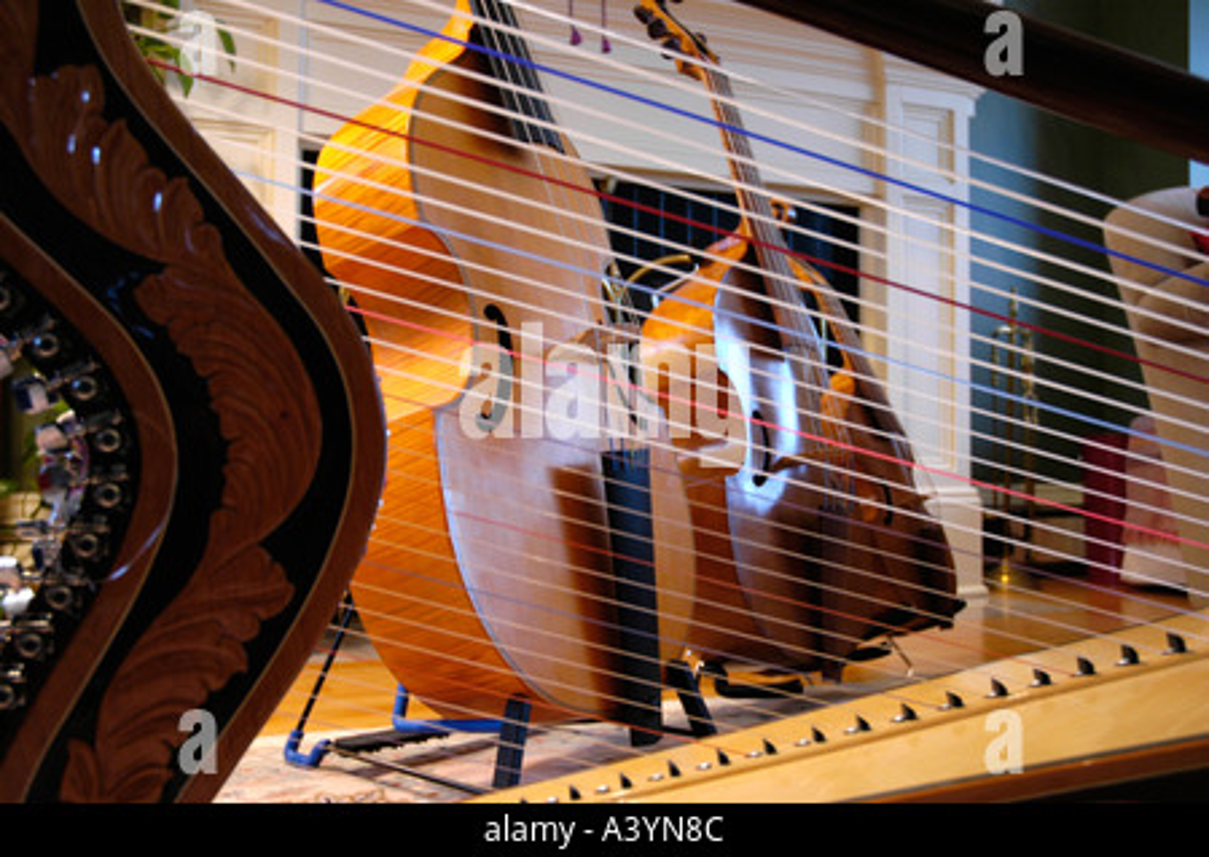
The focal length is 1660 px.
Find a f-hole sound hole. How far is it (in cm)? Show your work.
Pixel: (506, 372)
Endpoints: (493, 431), (501, 310)
Apparent span = sqrt((501 - 493)**2 + (431 - 310)**2) = 121 px
Real span ~ 18.6 cm
Depth = focal length * real span / apparent span = 1660 * 18.6 / 121 = 255.2 cm
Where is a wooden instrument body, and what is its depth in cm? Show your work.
Pixel: (788, 484)
Endpoints: (707, 253), (858, 646)
Apparent span = sqrt((858 - 707)**2 + (646 - 253)**2) = 421 px
Real span ~ 83.6 cm
Depth = focal length * real span / apparent span = 1660 * 83.6 / 421 = 329.6 cm
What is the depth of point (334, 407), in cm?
176.6
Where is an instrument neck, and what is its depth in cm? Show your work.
Pixel: (764, 224)
Endpoints: (710, 68), (820, 364)
Apparent span = sqrt((820 - 710)**2 + (364 - 68)**2) = 316 px
Real span ~ 63.3 cm
Depth = focal length * real span / apparent span = 1660 * 63.3 / 316 = 332.5 cm
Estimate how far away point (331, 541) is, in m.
1.77
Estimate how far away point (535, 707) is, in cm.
258.3
